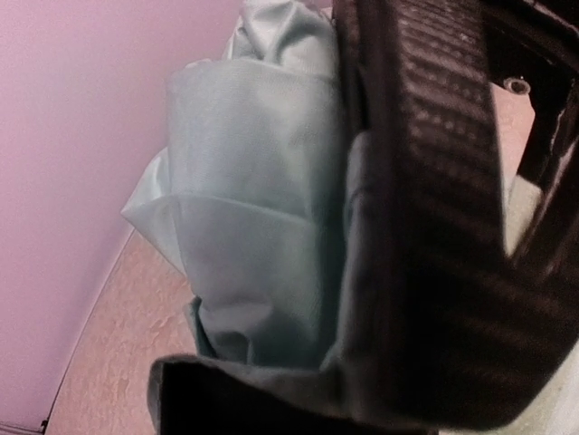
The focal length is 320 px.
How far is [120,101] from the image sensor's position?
0.485 m

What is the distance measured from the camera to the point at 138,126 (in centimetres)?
52.3

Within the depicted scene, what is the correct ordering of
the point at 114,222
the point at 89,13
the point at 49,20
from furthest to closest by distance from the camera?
the point at 114,222 → the point at 89,13 → the point at 49,20

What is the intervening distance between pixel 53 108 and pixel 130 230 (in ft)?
0.835

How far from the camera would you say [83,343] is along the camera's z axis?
0.456 metres

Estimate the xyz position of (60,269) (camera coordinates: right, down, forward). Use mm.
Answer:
(-416, 93, 470)

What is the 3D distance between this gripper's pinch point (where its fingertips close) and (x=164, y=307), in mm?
333

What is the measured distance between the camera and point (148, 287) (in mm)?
415

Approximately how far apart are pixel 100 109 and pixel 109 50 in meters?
0.106

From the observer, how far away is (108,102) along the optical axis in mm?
469

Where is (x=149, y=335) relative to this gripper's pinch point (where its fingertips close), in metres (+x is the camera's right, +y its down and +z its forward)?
(-0.184, 0.102, 0.275)

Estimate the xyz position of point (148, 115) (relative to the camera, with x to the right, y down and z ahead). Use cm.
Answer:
(-26.1, -18.9, 53.1)

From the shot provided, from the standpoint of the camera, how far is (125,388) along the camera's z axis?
35.0 centimetres

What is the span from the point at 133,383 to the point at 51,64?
0.500 m

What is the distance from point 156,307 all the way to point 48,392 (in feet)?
1.405

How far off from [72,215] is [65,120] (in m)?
0.165

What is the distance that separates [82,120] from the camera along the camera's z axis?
0.445 m

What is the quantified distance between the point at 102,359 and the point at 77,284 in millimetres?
173

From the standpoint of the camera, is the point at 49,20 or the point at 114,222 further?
the point at 114,222

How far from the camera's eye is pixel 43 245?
17.35 inches

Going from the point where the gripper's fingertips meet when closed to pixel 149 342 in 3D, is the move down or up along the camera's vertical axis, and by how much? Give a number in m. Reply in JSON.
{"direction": "down", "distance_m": 0.109}

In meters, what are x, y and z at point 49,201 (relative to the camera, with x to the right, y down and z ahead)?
(-0.408, -0.028, 0.435)

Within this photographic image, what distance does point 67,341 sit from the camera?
49.5 centimetres

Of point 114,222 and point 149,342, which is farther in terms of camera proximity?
point 114,222

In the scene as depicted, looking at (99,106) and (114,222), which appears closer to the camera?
(99,106)

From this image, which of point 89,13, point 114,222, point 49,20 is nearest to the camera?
point 49,20
